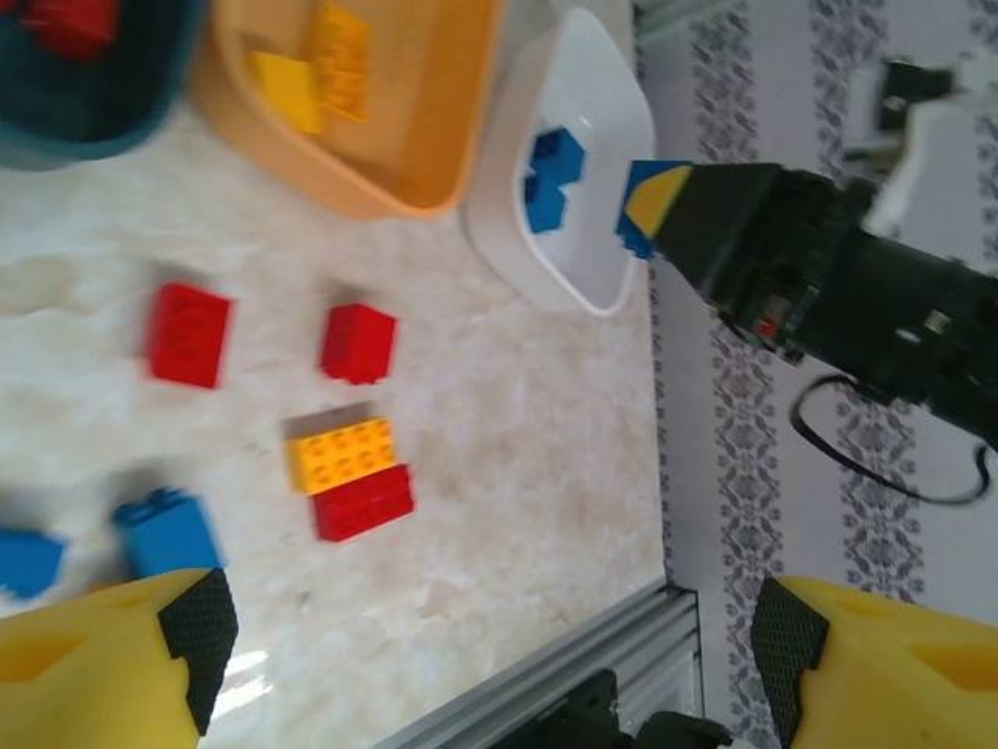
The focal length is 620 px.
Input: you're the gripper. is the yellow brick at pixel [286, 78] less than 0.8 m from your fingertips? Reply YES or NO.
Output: YES.
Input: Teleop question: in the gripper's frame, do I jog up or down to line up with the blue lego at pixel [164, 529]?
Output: down
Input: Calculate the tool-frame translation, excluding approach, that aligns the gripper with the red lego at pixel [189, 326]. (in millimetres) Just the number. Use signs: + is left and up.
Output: (146, -34)
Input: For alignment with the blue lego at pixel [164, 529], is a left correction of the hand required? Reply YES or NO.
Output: YES.
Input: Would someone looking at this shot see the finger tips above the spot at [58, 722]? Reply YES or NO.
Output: YES.
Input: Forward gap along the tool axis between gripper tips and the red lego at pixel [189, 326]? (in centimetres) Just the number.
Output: 20.4
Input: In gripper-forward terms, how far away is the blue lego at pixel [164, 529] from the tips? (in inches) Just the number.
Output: 5.7
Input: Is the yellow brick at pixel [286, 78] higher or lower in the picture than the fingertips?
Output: Higher.
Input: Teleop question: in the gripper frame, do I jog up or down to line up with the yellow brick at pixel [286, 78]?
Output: up
